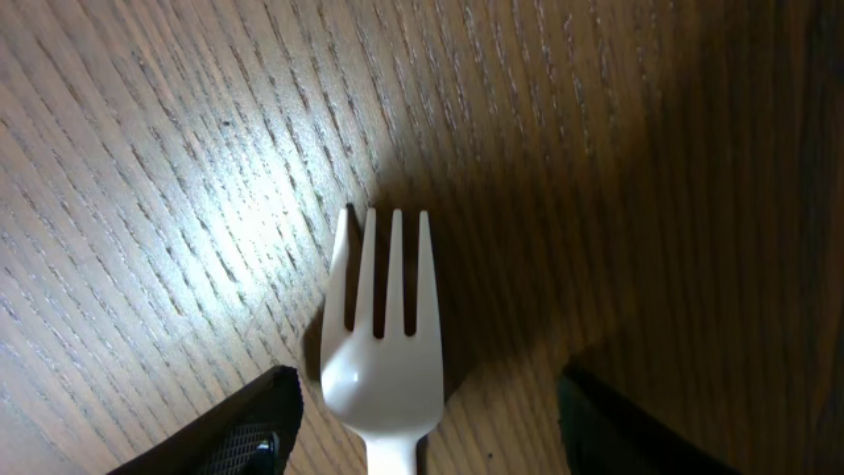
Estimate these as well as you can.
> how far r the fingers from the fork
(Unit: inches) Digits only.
0.6
